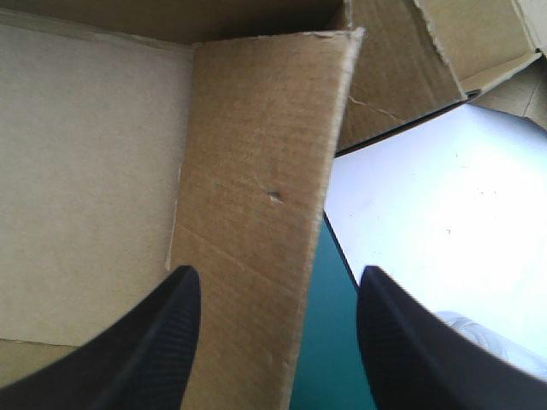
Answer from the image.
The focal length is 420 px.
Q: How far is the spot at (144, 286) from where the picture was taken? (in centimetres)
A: 25.0 centimeters
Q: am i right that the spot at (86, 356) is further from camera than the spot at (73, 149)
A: no
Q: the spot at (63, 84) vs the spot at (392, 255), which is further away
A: the spot at (392, 255)
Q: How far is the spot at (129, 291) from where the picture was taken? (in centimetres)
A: 24.9 centimeters
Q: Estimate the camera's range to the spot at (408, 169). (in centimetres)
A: 28.9 centimeters
